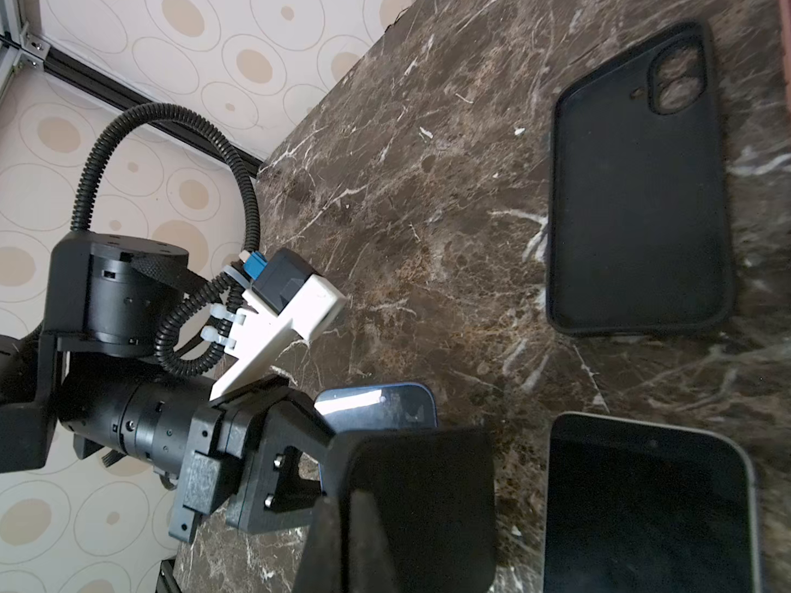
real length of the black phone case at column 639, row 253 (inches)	6.0
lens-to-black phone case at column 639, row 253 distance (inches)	7.1
